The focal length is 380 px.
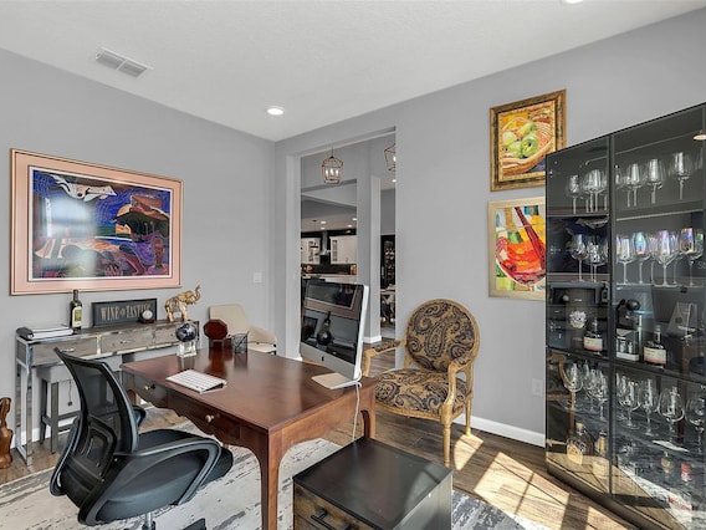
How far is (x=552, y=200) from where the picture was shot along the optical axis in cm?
260

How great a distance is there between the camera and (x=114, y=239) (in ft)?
11.1

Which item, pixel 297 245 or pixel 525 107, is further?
pixel 297 245

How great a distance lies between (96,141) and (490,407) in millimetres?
4025

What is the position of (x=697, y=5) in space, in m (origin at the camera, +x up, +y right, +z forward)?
(1.54, 2.04, 2.32)

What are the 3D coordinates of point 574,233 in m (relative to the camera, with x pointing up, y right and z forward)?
(0.21, 1.44, 2.52)

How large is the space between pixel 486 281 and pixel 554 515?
1.62 metres

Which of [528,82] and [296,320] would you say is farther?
[296,320]

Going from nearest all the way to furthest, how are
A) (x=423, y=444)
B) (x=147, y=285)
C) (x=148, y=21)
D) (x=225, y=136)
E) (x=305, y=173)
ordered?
(x=148, y=21), (x=423, y=444), (x=147, y=285), (x=225, y=136), (x=305, y=173)

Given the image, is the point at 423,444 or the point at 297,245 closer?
the point at 423,444

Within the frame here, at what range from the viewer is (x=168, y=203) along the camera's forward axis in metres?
3.75

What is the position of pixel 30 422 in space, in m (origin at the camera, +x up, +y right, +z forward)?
(-1.10, -2.26, 2.62)

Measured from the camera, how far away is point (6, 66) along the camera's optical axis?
2.75 m

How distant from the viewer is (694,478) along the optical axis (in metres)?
1.87

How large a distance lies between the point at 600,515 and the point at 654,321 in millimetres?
1085

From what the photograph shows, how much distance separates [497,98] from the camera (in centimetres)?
312

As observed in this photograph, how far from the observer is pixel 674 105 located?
2.43 m

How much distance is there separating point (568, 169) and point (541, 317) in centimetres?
109

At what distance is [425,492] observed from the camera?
1.44 metres

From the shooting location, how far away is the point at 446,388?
270cm

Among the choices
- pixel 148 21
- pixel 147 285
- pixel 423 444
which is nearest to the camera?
pixel 148 21

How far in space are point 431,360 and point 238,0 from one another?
9.36 feet

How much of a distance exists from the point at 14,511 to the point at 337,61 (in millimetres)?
3467
